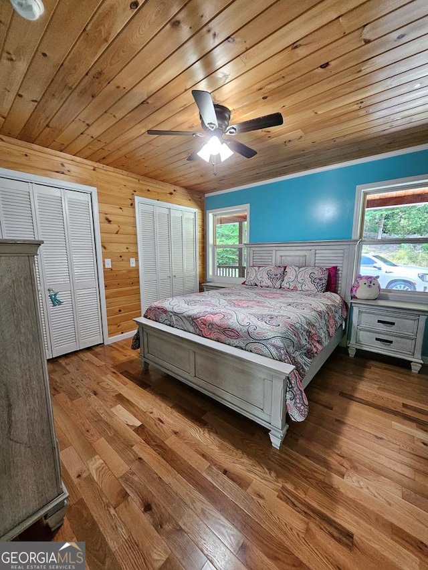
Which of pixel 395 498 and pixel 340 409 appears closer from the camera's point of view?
pixel 395 498

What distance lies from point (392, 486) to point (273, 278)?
94.5 inches

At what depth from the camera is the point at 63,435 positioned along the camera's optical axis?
1615mm

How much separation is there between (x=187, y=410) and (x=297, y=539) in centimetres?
104

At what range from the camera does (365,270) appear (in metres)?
3.02

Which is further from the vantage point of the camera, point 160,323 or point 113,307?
point 113,307

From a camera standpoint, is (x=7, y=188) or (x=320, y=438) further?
(x=7, y=188)

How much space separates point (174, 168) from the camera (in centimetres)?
312

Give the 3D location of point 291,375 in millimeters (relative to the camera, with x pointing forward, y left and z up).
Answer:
(1452, -504, -588)

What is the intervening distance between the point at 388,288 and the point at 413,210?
0.96 meters

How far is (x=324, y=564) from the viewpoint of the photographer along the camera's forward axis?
3.10ft

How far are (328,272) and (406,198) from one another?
1217mm

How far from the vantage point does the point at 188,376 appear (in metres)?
2.02

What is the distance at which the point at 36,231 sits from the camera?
99.1 inches

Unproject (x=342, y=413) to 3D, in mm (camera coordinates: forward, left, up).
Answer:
(1808, -1031, -1039)

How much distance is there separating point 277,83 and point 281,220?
2175 mm

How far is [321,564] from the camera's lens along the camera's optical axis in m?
0.95

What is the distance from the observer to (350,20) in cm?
115

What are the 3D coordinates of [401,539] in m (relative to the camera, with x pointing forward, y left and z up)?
(1.02, -0.85, -1.16)

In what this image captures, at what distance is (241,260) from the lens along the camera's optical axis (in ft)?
14.3

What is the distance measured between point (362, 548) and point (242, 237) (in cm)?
394

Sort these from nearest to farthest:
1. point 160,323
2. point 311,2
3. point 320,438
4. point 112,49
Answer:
1. point 311,2
2. point 112,49
3. point 320,438
4. point 160,323

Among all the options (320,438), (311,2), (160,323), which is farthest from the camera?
(160,323)
